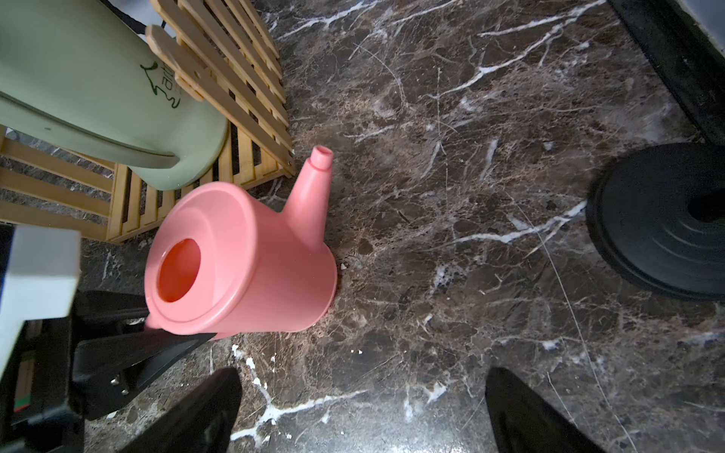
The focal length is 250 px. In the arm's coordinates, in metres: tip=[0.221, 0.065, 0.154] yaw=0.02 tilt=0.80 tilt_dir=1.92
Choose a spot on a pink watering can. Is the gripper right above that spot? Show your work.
Pink watering can: at (251, 258)
Going straight down, the gripper lands at: (411, 340)
Offset right in the picture ~ -0.072 m
Offset up in the picture ~ 0.048 m
Picture right, in the arm's axes = (cos(yaw), sin(yaw)) = (cos(0.02), sin(0.02)) = (1.000, 0.020)
Picture up, in the arm's axes = (-sin(yaw), cos(yaw)) = (-0.020, 1.000)
Move = offset right * picture right + offset up * picture up = -0.072 * (1.000, 0.020) + 0.048 * (-0.020, 1.000) = (-0.073, 0.047) m
New position = tip + move = (0.221, 0.065) + (-0.073, 0.047) = (0.148, 0.112) m
Distance to move = sqrt((-0.073)**2 + 0.047**2) = 0.087 m
Lined up (within 0.02 m)? 0.087 >= 0.02, so no
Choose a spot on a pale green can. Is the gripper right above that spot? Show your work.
Pale green can: at (90, 86)
Going straight down, the gripper lands at: (411, 340)
Offset right in the picture ~ -0.240 m
Offset up in the picture ~ 0.189 m
Picture right, in the arm's axes = (cos(yaw), sin(yaw)) = (cos(0.02), sin(0.02)) = (1.000, 0.020)
Picture up, in the arm's axes = (-sin(yaw), cos(yaw)) = (-0.020, 1.000)
Move = offset right * picture right + offset up * picture up = -0.240 * (1.000, 0.020) + 0.189 * (-0.020, 1.000) = (-0.244, 0.184) m
New position = tip + move = (0.221, 0.065) + (-0.244, 0.184) = (-0.023, 0.249) m
Distance to move = sqrt((-0.244)**2 + 0.184**2) = 0.306 m
Lined up (within 0.02 m)? 0.306 >= 0.02, so no
